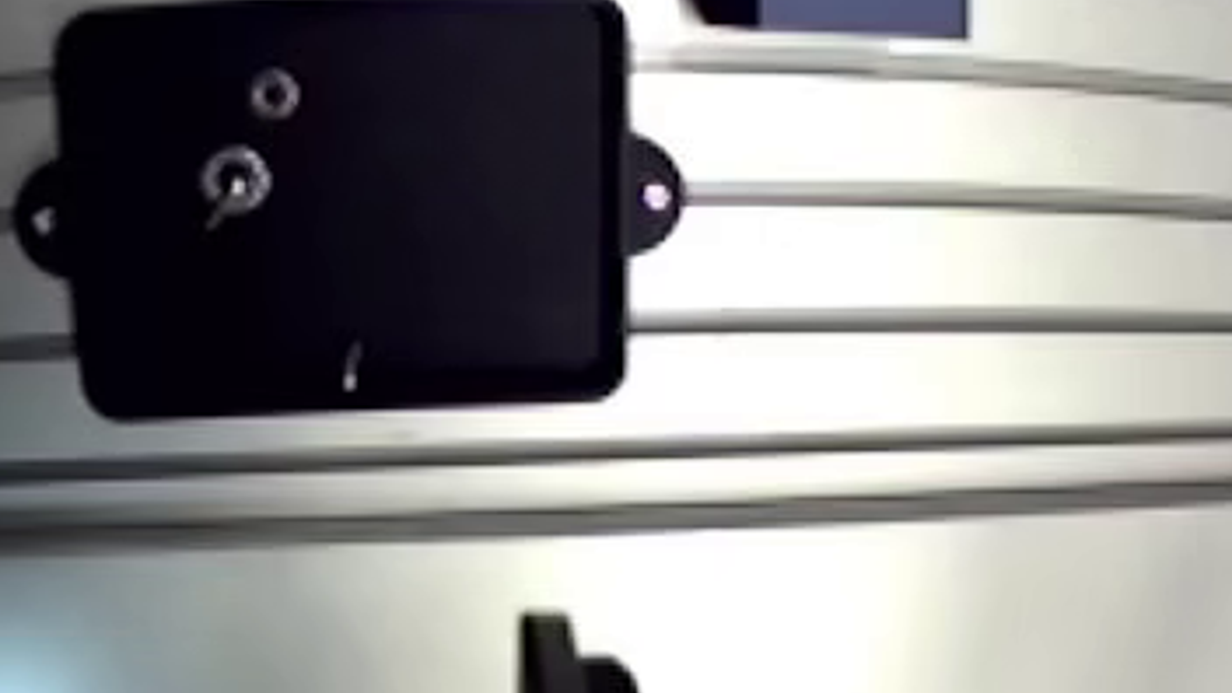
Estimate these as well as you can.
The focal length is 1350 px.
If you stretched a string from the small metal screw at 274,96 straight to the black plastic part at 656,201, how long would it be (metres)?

roughly 0.142 meters

